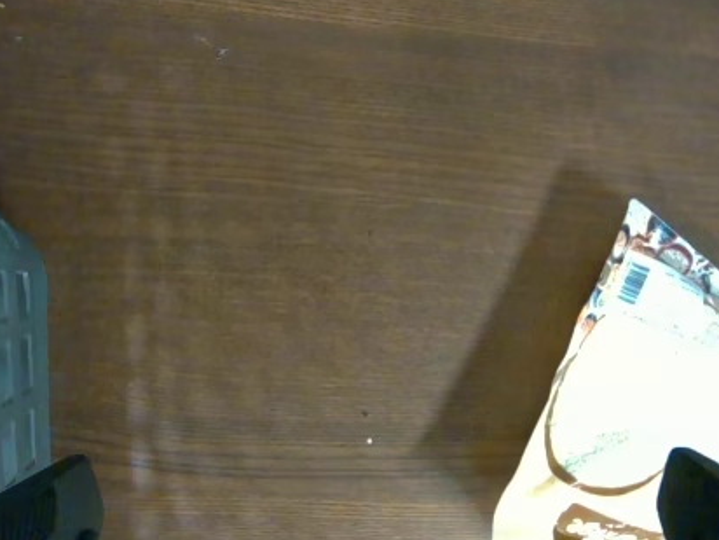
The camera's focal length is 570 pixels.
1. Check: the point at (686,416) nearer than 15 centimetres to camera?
no
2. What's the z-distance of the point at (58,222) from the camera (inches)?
13.0 inches
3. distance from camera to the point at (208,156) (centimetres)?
33.2 centimetres
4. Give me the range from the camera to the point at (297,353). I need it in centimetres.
33.3 centimetres
